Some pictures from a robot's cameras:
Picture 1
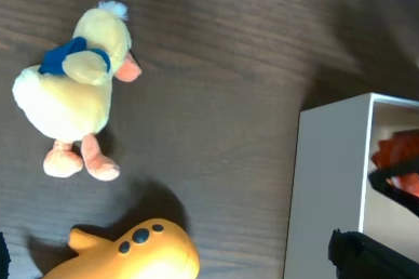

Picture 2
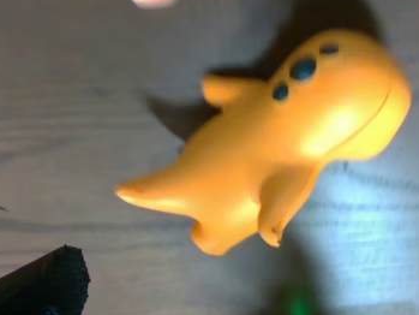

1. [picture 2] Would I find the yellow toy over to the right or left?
right
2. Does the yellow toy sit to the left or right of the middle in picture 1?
left
